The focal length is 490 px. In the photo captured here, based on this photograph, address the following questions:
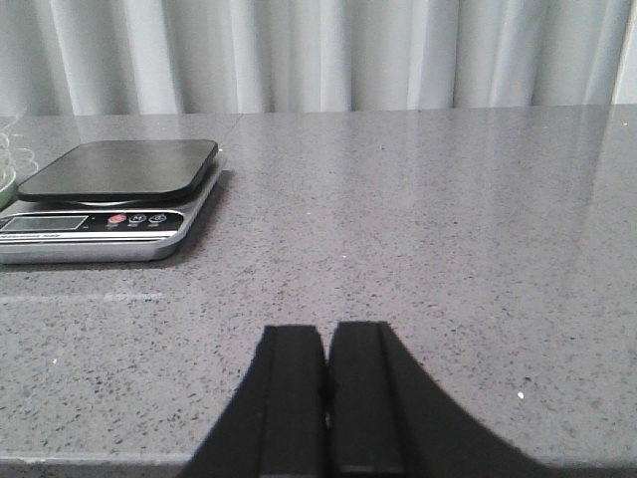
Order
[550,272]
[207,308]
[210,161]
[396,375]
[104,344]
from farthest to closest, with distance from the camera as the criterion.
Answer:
[210,161] → [550,272] → [207,308] → [104,344] → [396,375]

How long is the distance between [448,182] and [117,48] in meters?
0.589

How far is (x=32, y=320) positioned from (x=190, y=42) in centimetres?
58.2

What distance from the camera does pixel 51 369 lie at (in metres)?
0.246

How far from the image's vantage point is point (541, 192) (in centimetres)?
44.6

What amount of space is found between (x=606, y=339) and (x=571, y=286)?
2.03 inches

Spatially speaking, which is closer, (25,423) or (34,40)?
(25,423)

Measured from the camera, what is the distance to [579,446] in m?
0.199

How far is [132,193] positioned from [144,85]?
47.0cm

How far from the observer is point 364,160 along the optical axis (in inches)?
21.29

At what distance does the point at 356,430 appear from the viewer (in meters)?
0.079

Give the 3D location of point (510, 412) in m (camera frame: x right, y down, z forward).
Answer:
(0.085, 0.081, 0.216)

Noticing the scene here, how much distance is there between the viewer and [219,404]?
22.3cm

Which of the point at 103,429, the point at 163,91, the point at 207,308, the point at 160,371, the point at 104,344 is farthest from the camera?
the point at 163,91

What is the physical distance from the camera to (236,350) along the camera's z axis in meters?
0.257

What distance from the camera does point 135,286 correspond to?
315 millimetres

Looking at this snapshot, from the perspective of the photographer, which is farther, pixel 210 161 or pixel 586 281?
pixel 210 161

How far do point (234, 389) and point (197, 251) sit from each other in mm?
145

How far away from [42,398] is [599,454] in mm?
242

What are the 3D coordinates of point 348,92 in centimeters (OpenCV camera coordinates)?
(5.2, -21.3, 77.2)

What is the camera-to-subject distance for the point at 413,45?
2.424 feet

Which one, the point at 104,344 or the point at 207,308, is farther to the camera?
the point at 207,308

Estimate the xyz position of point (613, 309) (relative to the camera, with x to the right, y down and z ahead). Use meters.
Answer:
(0.171, 0.047, 0.283)
